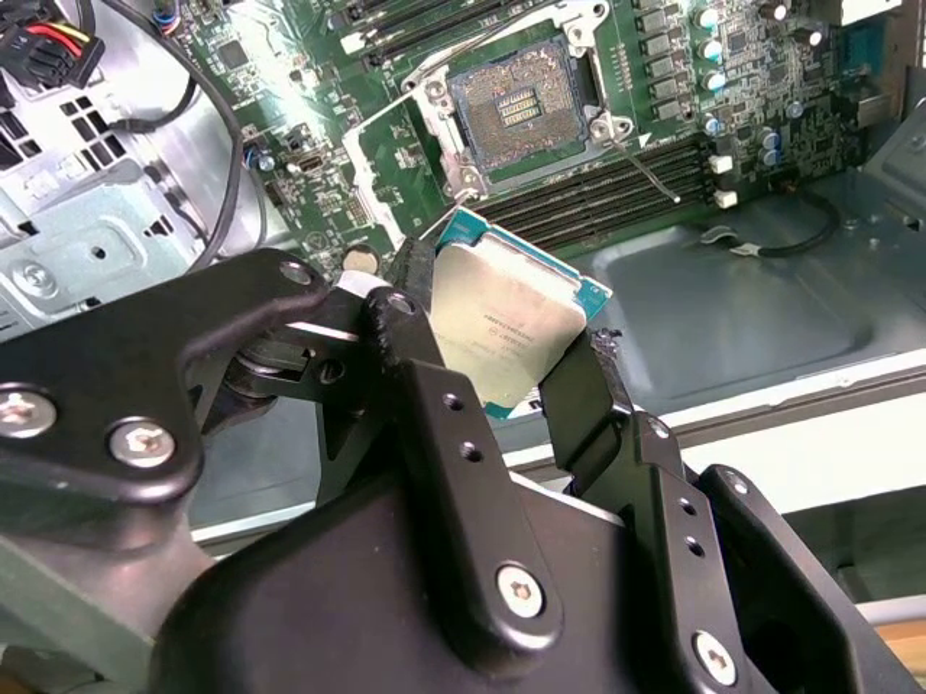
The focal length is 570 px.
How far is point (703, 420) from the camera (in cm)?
20.6
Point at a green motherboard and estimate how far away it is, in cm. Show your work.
Position in the image: (560, 116)
Opposite edges: (246, 138), (864, 138)
Span in pixels = 864 - 246 = 618 px
Real span ~ 31.3 cm
Depth = focal length * real span / span in pixels = 570 * 31.3 / 618 = 28.9 cm
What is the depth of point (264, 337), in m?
0.101
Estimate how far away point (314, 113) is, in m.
0.290
